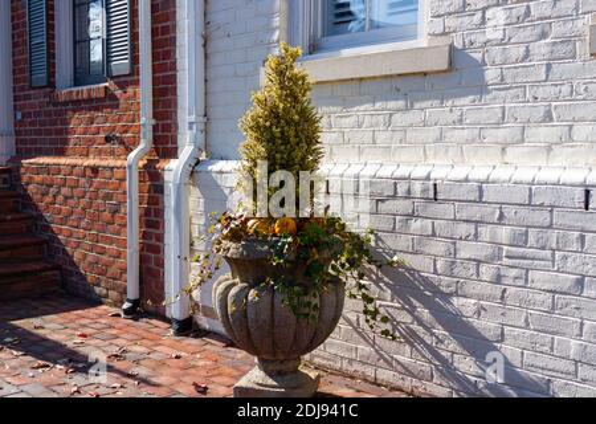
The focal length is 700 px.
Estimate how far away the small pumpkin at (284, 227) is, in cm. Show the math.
Edge pixels: (273, 226), (297, 226)
True size ≈ 11.8 cm
Apparent size = 297 − 273 = 24 px
Distance from the camera = focal length × true size ÷ apparent size = 700 × 11.8 ÷ 24 = 344.2 cm
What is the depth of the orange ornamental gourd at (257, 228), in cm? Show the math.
Edge pixels: (247, 226), (271, 226)
True size ≈ 12.3 cm
Apparent size = 271 − 247 = 24 px
Distance from the camera = focal length × true size ÷ apparent size = 700 × 12.3 ÷ 24 = 358.8 cm
